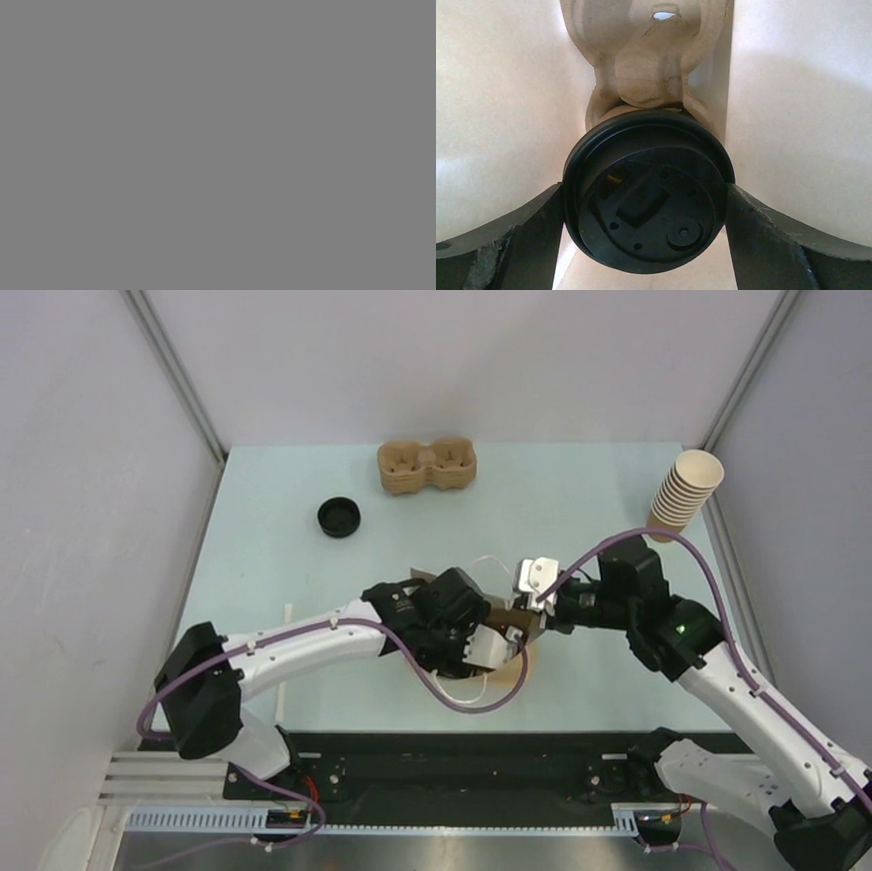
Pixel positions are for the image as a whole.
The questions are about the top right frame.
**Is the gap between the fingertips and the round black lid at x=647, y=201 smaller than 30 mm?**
Yes.

